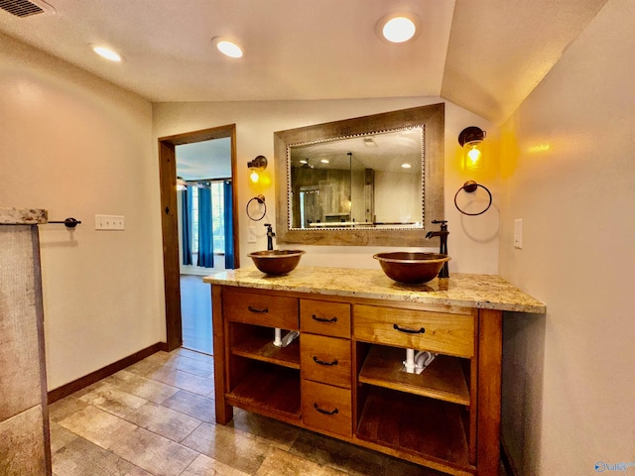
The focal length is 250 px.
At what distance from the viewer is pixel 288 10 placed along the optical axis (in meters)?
0.97

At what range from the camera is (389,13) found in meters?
0.94

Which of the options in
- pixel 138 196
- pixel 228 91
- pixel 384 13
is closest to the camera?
pixel 384 13

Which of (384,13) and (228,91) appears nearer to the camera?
(384,13)

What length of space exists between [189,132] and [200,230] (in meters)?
4.11

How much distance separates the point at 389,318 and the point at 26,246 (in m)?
1.22

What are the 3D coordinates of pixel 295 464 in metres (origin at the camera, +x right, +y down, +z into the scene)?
(-0.11, 1.11, 1.25)

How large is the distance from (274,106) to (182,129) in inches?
35.7

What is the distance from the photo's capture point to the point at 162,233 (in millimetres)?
2357

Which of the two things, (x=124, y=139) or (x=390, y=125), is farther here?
(x=124, y=139)

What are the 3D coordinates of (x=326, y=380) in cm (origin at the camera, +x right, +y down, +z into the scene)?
(5, 70, 125)

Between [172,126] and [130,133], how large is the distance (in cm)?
33

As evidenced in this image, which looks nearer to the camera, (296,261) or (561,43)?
(561,43)

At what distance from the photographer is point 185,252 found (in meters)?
6.14

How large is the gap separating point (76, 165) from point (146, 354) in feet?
5.39

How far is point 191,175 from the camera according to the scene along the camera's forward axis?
5270mm

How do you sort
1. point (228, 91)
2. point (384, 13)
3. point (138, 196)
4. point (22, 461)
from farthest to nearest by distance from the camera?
1. point (138, 196)
2. point (228, 91)
3. point (384, 13)
4. point (22, 461)

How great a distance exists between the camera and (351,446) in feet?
4.43

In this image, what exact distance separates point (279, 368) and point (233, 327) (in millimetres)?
485

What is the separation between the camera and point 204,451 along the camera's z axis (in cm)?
132

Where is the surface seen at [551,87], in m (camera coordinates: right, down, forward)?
(0.82, -0.53, 0.89)

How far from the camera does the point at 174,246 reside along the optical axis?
2447mm

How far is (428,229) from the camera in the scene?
1.57m
